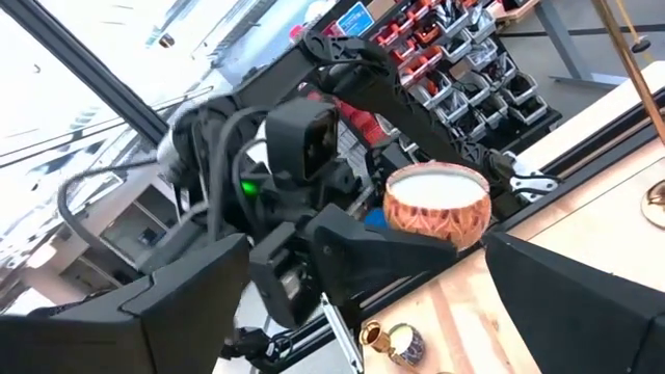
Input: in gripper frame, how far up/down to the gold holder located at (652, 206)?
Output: down: 5.6 cm
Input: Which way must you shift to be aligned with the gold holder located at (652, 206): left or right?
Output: right
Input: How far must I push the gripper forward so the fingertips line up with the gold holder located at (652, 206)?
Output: 16.3 cm
